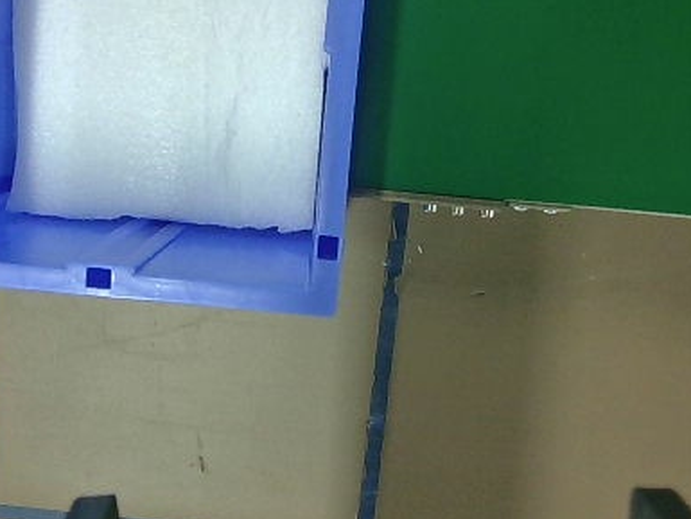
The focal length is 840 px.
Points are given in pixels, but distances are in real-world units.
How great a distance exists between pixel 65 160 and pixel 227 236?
0.319ft

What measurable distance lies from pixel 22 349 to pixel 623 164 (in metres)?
0.359

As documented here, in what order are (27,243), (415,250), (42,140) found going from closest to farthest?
1. (27,243)
2. (42,140)
3. (415,250)

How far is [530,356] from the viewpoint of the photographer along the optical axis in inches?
20.12

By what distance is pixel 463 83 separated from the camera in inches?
16.33

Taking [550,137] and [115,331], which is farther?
[115,331]

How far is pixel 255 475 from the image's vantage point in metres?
0.522

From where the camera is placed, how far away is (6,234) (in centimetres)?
41.9

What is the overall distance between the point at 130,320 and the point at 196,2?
19.2 centimetres

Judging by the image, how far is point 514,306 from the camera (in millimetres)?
505

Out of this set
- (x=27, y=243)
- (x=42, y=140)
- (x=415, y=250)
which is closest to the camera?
(x=27, y=243)

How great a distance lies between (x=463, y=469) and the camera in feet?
1.718

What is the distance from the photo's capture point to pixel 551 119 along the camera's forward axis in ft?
1.373

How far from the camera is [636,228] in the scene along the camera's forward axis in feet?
1.633

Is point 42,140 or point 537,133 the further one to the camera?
point 42,140

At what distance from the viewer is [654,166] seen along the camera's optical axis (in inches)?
16.66

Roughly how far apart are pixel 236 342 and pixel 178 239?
9.4 cm

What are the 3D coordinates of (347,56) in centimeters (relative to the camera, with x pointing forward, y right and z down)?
(34.8, 0.1, -8.5)

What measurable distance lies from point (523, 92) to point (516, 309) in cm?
14.4

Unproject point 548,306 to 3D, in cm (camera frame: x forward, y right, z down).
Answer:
(50.5, 12.0, 2.7)

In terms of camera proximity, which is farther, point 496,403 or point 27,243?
point 496,403

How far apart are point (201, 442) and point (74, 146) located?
0.196m

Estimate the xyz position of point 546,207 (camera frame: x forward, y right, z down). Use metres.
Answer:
(0.426, 0.101, -0.026)
